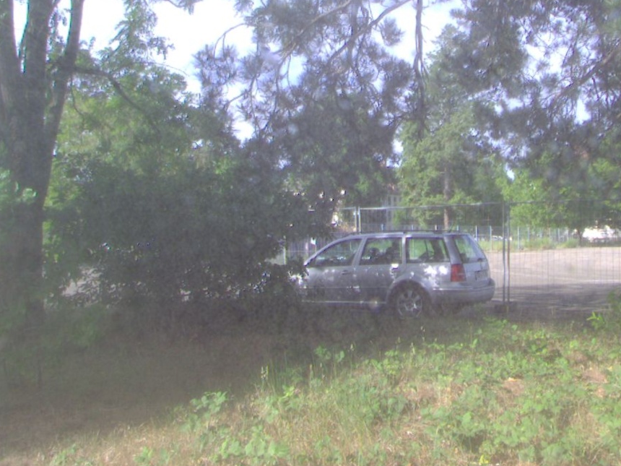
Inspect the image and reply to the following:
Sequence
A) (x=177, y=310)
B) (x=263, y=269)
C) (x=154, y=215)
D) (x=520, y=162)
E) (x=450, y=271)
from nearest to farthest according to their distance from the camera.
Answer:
(x=154, y=215) < (x=177, y=310) < (x=263, y=269) < (x=450, y=271) < (x=520, y=162)

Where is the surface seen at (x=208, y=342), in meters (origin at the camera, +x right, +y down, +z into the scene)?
(-1.28, 1.33, 9.04)

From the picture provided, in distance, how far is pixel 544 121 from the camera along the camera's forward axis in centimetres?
1161

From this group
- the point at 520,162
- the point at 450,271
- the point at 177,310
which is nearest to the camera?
the point at 177,310

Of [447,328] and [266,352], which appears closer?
[266,352]

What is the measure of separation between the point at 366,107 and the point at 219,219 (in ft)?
8.42

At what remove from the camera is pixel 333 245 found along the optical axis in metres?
12.2

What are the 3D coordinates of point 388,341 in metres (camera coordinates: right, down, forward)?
(1.00, 1.34, 9.03)

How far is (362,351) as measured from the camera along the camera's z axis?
777cm

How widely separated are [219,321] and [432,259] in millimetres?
3512

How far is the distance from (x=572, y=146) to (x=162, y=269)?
6957mm

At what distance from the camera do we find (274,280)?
9.07 meters

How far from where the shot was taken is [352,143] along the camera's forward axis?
10429mm

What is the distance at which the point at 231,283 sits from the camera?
939cm

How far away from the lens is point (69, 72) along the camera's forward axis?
32.4ft

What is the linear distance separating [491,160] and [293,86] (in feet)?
18.2

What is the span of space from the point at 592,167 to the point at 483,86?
7.28ft

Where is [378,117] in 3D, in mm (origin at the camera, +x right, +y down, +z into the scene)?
(854, -1381, 8818)

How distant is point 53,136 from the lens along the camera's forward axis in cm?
957

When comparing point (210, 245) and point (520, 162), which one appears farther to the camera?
point (520, 162)

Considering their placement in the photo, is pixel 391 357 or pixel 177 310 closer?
pixel 391 357

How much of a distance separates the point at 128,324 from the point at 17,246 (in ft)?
13.5

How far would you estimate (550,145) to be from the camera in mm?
12943
